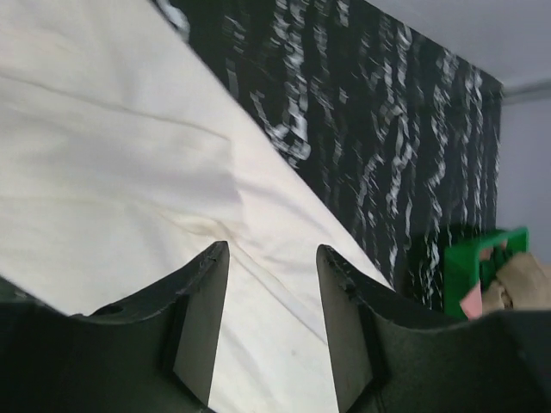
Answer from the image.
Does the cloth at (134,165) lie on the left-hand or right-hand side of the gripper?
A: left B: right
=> A
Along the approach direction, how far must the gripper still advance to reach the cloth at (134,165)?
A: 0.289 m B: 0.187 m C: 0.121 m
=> C
